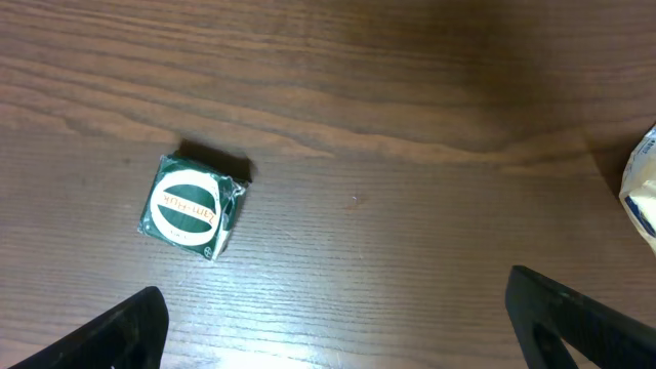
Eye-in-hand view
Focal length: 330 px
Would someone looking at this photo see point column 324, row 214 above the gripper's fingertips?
Yes.
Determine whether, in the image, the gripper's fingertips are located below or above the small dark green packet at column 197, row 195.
The gripper's fingertips appear below the small dark green packet at column 197, row 195 in the image.
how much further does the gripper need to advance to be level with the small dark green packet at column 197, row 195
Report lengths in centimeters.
Estimated 14.2 centimeters.
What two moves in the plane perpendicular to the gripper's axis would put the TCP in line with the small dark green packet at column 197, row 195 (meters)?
Go 0.093 meters left and 0.036 meters down.
